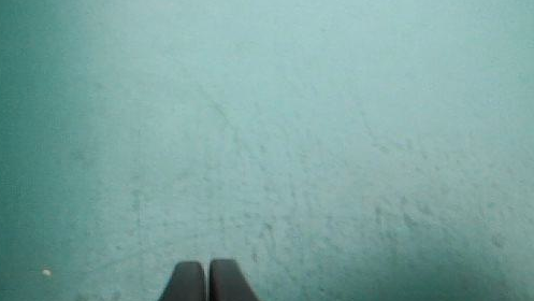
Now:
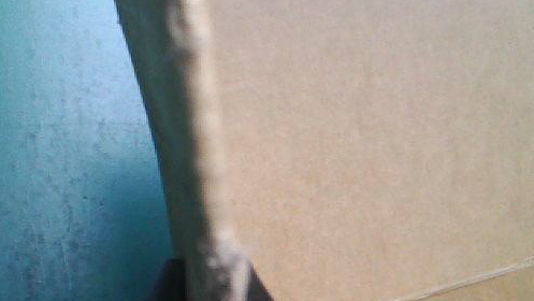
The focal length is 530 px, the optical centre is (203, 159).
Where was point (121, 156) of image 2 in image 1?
[358, 257]
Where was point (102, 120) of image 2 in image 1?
[336, 221]
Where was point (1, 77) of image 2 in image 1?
[243, 176]
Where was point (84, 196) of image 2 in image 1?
[328, 296]
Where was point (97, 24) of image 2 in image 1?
[320, 131]
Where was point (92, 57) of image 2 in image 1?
[320, 161]
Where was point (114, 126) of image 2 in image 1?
[347, 227]
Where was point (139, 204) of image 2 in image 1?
out of view
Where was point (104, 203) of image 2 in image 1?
out of view
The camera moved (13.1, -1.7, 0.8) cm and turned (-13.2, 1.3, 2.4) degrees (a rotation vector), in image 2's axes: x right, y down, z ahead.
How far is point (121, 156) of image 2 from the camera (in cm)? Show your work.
Same point in image 1: (358, 257)
Lens distortion: small
Corrected for the turn = (358, 257) rotated by (13.2, -1.3, -2.4) degrees = (344, 127)
Shift in x = 344 − 121 = 223 px
Pixels from centre = 344 − 203 = 141 px
Depth = (focal length × move right − pixels from centre × move ahead) / shift = (530 × 13.1 − 141 × 0.8) / 223 = (6943 − 112.8) / 223 = 6830.2 / 223 = 30.6 cm
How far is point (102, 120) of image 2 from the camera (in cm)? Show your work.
Same point in image 1: (336, 221)
Lens distortion: small
Corrected for the turn = (336, 221) rotated by (13.2, -1.3, -2.4) degrees = (323, 93)
Shift in x = 323 − 102 = 221 px
Pixels from centre = 323 − 203 = 120 px
Depth = (focal length × move right − pixels from centre × move ahead) / shift = (530 × 13.1 − 120 × 0.8) / 221 = (6943 − 96) / 221 = 6847 / 221 = 31.0 cm
